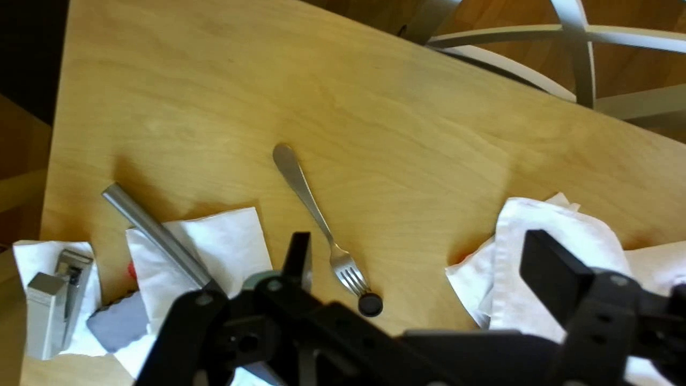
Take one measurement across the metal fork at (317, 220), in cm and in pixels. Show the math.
True span ≈ 20.9 cm
Edges: (276, 145), (360, 296)
Apparent span = √((360 − 276)² + (296 − 145)²) = 173 px
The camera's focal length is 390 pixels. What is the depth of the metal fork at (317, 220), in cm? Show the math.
Depth = focal length × true span ÷ apparent span = 390 × 20.9 ÷ 173 = 47.1 cm
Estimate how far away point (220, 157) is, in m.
0.441
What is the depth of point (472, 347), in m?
0.093
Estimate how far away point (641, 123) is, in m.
0.500
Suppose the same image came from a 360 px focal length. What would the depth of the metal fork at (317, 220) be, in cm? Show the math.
Depth = focal length × true span ÷ apparent span = 360 × 20.9 ÷ 173 = 43.5 cm
